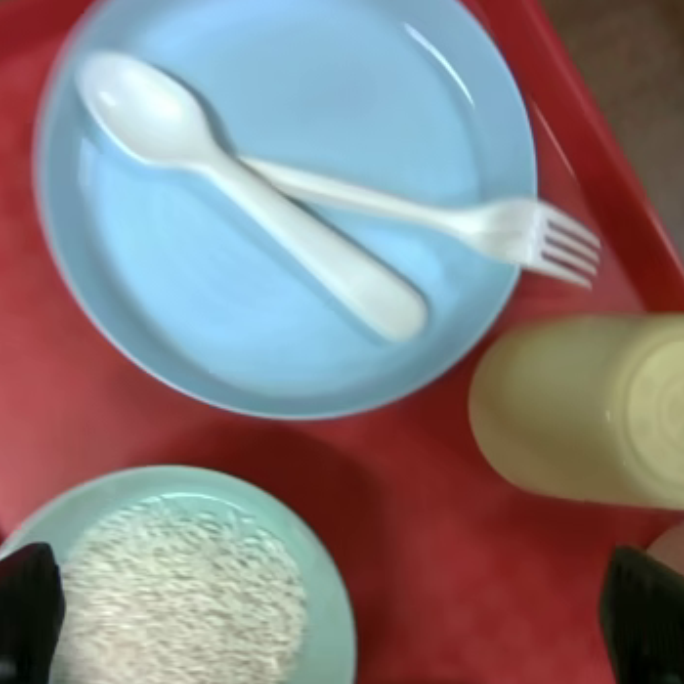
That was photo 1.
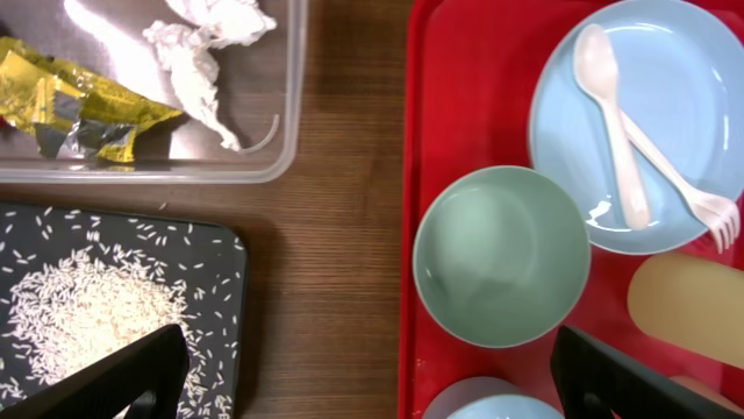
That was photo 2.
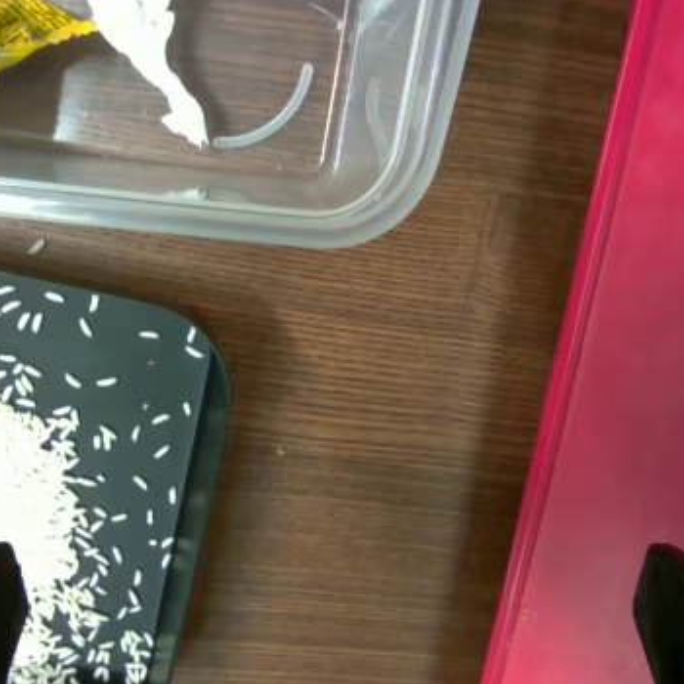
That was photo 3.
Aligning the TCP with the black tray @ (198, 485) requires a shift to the left.
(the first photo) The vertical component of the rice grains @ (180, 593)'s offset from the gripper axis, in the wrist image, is 10.6 centimetres down.
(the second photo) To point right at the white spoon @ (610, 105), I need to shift 17.8 centimetres right and 2.0 centimetres up.
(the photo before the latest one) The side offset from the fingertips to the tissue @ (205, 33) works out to 10.9 centimetres left.
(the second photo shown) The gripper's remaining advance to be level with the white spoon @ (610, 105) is 21.5 centimetres.
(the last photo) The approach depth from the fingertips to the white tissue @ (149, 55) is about 13.4 centimetres.
